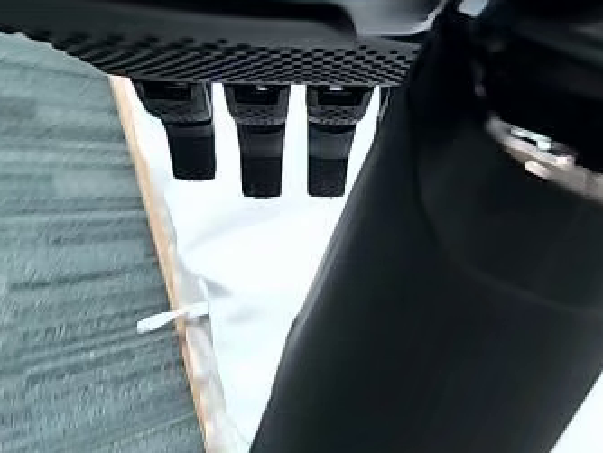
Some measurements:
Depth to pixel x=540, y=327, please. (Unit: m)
0.06 m
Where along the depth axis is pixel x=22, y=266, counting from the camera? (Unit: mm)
651 mm
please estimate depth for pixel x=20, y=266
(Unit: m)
0.65 m
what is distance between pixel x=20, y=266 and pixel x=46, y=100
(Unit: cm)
23 cm
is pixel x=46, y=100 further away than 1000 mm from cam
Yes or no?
no
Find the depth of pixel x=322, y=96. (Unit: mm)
130 mm
